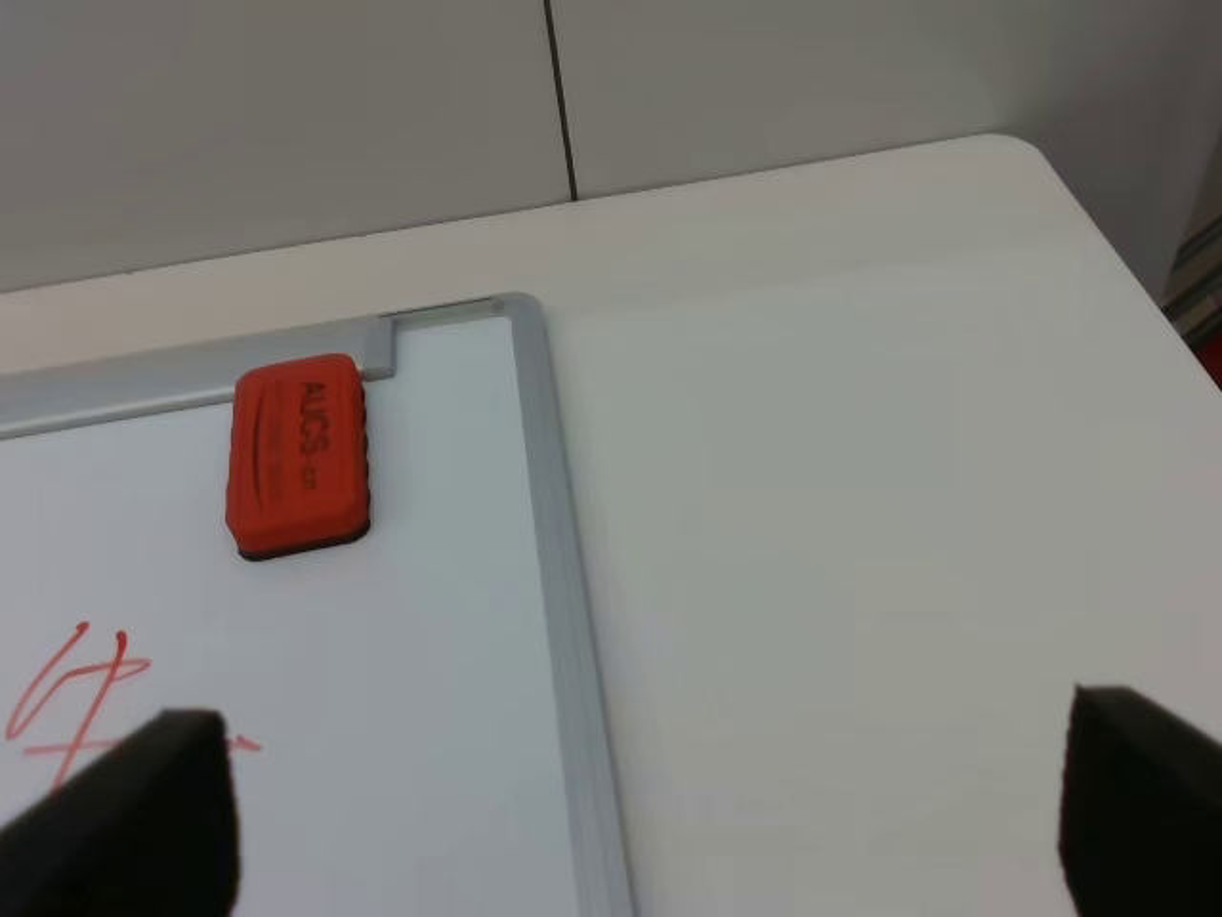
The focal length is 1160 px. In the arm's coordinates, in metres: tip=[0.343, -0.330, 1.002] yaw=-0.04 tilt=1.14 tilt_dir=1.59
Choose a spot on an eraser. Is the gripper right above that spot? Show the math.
Eraser: pixel (300, 455)
Going straight down, the gripper lands: below the picture
Error right in the picture ≈ -0.158 m
Error up in the picture ≈ 0.289 m
Picture right, in the arm's axes = (cos(yaw), sin(yaw)) = (cos(-0.04), sin(-0.04)) = (0.999, -0.040)
Picture up, in the arm's axes = (-sin(yaw), cos(yaw)) = (0.040, 0.999)
Move = error right × picture right + error up × picture up = -0.158 × (0.999, -0.040) + 0.289 × (0.040, 0.999) = (-0.146, 0.295) m
Goal = tip + move = (0.343, -0.330) + (-0.146, 0.295) = (0.197, -0.035) m
Length of the move = √((-0.146)² + 0.295²) = 0.329 m
Lined up (within 0.02 m)? 0.329 ≥ 0.02, so no
